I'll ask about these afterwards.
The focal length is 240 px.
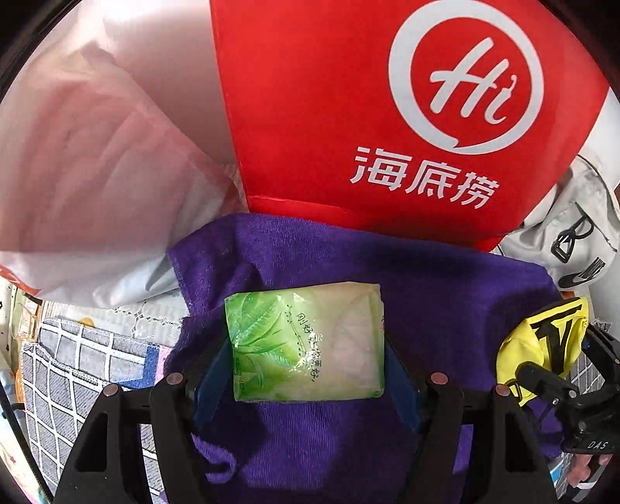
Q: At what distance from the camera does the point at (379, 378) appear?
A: 9.9 centimeters
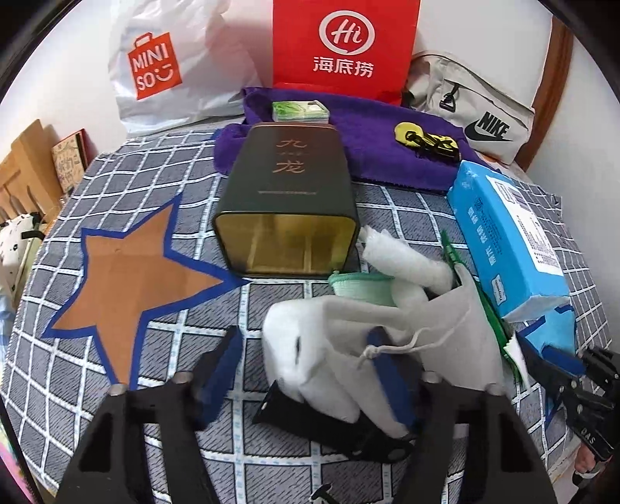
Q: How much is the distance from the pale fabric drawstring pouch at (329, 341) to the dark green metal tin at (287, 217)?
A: 6.3 centimeters
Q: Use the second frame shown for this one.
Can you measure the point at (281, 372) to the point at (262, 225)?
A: 7.4 centimeters
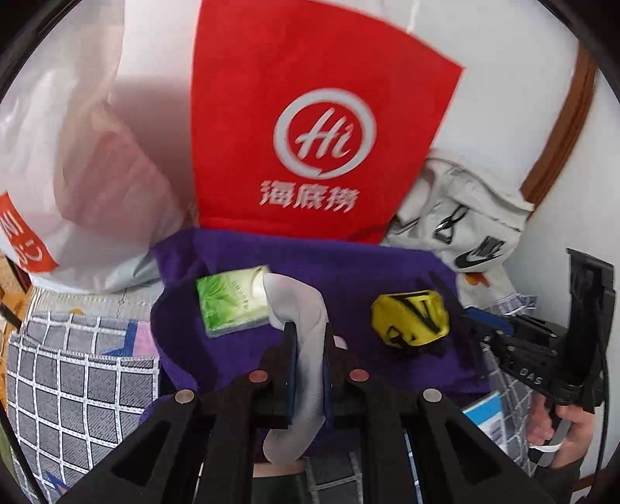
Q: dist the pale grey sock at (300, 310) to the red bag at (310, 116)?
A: 14.6 centimeters
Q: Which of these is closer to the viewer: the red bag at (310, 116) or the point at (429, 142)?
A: the red bag at (310, 116)
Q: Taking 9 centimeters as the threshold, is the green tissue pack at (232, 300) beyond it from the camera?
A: yes
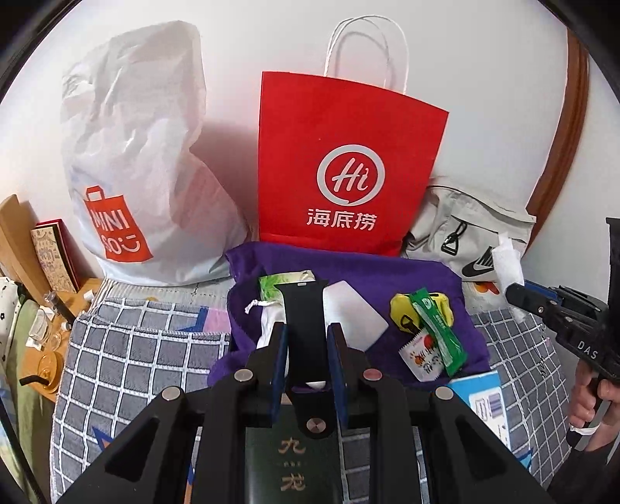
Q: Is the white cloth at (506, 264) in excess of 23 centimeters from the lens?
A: no
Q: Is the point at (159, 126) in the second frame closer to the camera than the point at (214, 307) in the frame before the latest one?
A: no
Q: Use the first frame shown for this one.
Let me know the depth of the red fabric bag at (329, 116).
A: 9.2 centimeters
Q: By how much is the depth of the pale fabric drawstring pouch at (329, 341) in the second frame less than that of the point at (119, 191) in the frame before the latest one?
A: 3.7 centimeters
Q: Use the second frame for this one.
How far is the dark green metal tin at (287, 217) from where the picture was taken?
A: 11.6 centimeters
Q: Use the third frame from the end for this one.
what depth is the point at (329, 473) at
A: 9.6 centimeters
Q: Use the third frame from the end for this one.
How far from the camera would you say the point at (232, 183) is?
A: 12.6 centimeters
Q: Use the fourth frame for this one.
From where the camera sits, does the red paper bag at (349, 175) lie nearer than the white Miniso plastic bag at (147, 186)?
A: no
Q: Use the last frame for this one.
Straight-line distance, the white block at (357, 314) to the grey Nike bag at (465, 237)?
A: 25.6 centimeters
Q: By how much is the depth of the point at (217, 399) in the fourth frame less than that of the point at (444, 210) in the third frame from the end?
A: 15.7 centimeters
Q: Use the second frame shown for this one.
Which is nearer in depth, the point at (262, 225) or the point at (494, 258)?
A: the point at (262, 225)
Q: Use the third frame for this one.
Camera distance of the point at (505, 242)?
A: 31.6 centimeters
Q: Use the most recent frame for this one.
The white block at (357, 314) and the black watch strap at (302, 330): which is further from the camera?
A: the white block
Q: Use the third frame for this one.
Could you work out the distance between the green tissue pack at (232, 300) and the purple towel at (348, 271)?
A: 14.3 centimeters
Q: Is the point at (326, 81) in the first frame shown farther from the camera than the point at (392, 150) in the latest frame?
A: no
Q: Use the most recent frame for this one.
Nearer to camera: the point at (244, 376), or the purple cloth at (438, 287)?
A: the point at (244, 376)
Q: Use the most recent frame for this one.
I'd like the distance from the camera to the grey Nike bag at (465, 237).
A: 34.0 centimeters
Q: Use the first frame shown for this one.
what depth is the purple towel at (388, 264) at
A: 16.8 centimeters
